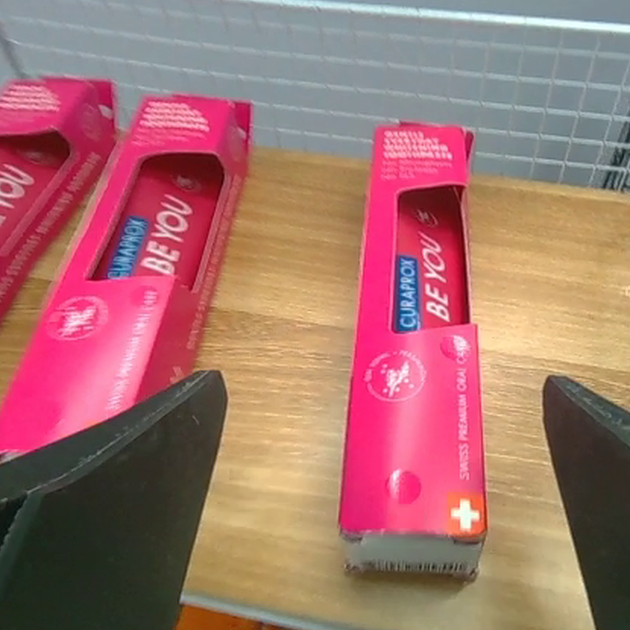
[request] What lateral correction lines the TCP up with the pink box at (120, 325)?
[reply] 2.9 inches to the left.
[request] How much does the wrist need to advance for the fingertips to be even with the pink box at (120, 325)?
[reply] 0.9 inches.
